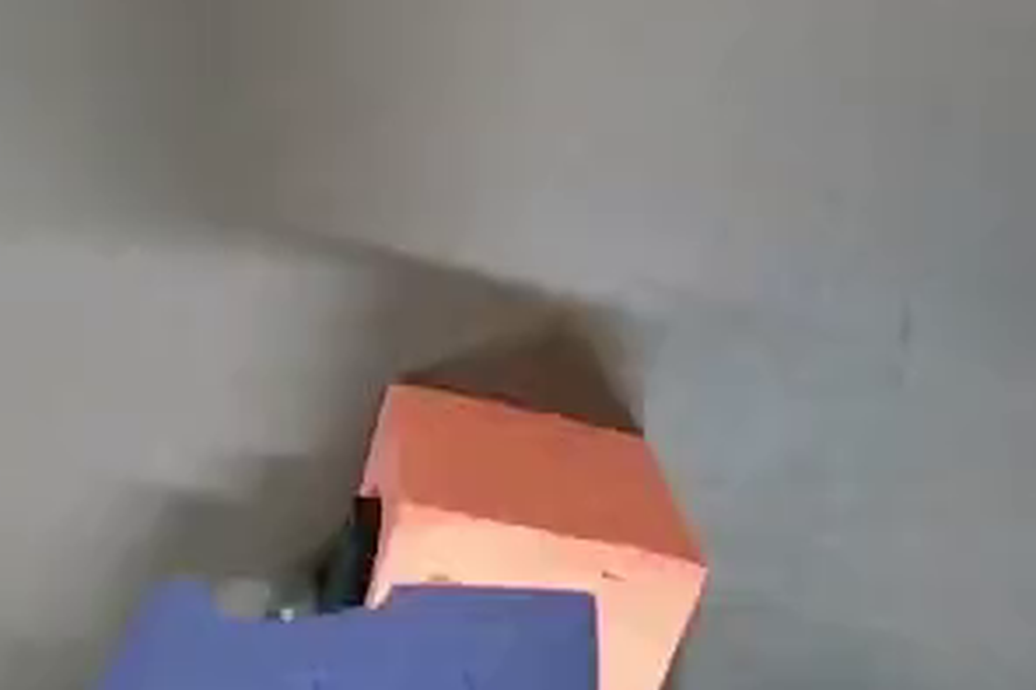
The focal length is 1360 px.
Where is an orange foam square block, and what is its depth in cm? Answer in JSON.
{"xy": [502, 495], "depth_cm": 24.5}
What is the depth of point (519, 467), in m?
0.262
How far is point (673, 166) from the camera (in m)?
0.283
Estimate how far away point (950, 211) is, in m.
0.287
